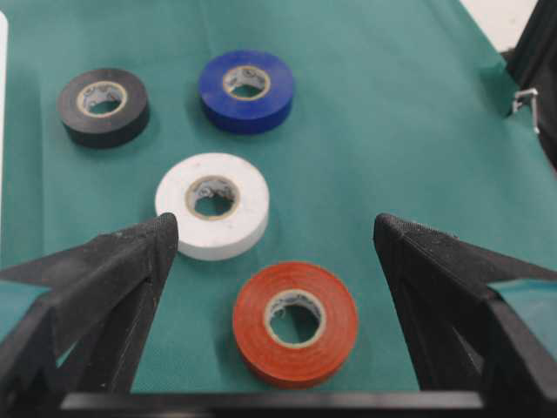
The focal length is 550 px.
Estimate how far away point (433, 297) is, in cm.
12.0
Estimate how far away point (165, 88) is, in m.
0.46
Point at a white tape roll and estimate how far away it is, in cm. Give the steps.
Location: (221, 237)
Endpoints: (156, 206), (268, 206)
Size in pixels = 268 - 156 = 112 px
Actual size ≈ 7.6 cm
Depth = focal length × actual size / size in pixels = 550 × 7.6 / 112 = 37.3 cm
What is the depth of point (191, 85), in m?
0.46
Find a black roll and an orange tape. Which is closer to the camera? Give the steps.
Black roll: at (107, 130), depth ≈ 40.8 cm
Orange tape: at (291, 366), depth ≈ 31.9 cm
Depths: 31.9 < 40.8
Answer: orange tape
